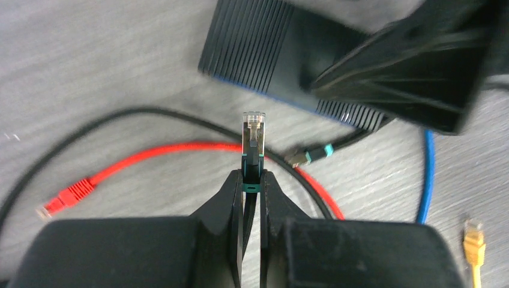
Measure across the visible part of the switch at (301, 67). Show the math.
Physical size ≈ 6.5 cm
Endpoints: (289, 103), (321, 16)
Apparent size = sqrt((321 - 289)^2 + (103 - 16)^2) = 93 px
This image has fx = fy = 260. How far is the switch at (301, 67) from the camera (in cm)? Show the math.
Distance = focal length * physical size / apparent size = 260 * 6.5 / 93 = 18.2 cm
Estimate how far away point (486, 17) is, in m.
0.080
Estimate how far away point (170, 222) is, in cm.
3.4
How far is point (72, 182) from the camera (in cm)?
20.4
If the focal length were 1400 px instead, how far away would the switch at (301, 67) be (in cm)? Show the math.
Distance = focal length * physical size / apparent size = 1400 * 6.5 / 93 = 97.8 cm
